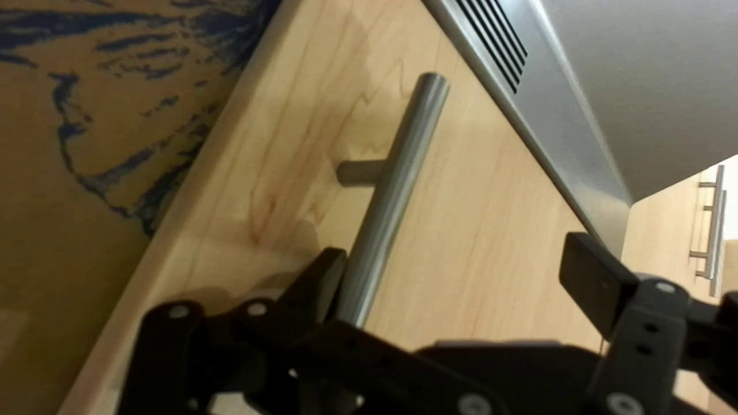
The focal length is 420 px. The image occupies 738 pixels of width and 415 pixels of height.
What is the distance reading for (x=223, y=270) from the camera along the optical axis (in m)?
0.123

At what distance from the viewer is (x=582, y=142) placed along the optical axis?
305mm

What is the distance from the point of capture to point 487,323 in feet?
0.759

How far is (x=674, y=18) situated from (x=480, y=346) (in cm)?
25.4

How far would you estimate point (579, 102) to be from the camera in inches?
11.59

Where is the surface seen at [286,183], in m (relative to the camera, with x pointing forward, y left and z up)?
(0.137, 0.028, 0.009)

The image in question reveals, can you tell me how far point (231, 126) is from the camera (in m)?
0.125

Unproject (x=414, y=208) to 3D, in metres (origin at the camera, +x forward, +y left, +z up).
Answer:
(0.184, -0.019, 0.000)

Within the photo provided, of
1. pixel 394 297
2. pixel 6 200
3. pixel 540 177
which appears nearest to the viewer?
pixel 6 200

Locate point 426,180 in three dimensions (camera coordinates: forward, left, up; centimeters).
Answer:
(18.9, -2.5, 1.3)

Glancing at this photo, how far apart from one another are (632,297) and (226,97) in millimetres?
143

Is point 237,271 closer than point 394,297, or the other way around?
point 237,271

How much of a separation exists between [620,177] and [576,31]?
0.564 feet

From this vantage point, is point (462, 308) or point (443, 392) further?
point (462, 308)

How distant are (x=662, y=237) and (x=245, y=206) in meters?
0.567

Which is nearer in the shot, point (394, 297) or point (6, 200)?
point (6, 200)

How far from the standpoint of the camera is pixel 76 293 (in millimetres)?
117

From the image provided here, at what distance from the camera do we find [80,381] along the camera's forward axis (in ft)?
0.361

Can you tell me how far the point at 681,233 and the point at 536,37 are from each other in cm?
52.8

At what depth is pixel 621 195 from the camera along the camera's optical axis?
383mm

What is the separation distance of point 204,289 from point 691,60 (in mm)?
312

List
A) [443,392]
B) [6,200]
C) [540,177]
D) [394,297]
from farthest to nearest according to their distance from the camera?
[540,177] → [394,297] → [6,200] → [443,392]

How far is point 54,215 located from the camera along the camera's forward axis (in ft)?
0.371
